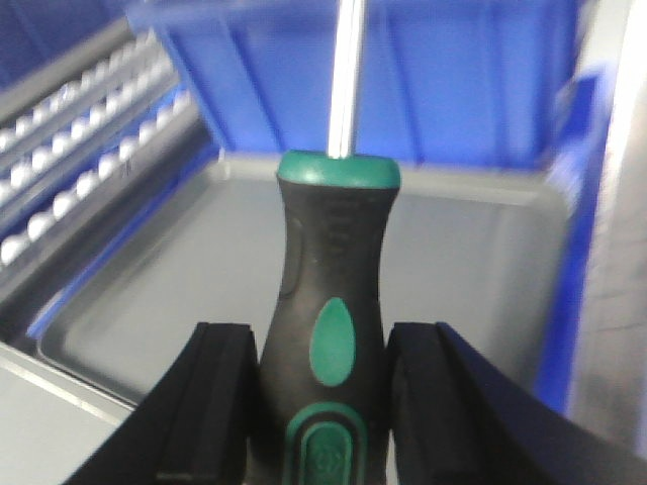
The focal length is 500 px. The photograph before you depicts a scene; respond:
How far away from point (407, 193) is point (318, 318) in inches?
11.94

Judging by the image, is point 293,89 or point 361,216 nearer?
point 361,216

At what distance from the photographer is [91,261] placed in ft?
1.58

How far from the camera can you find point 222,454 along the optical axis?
0.249ft

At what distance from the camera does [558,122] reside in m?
0.34

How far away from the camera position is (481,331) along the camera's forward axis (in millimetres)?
289

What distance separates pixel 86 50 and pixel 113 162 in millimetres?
505

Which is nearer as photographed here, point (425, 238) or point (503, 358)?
point (503, 358)

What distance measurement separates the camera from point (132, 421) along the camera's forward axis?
3.26 inches

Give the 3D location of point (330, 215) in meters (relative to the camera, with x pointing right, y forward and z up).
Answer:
(0.002, 0.105, 0.002)

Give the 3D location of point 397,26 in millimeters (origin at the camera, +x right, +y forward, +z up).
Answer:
(50, 326, 130)

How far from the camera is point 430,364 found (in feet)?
0.32

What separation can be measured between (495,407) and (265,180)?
1.298 feet

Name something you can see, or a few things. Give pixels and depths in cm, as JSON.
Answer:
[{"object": "tray", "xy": [465, 254], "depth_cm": 33.4}]

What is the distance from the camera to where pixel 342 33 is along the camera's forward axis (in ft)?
0.42

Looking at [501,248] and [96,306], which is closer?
[501,248]

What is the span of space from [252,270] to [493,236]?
175 millimetres

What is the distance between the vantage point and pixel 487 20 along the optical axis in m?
0.30
